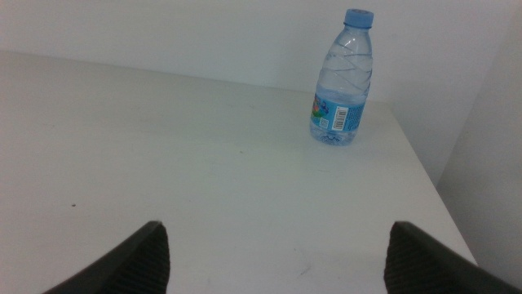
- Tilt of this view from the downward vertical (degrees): 59 degrees
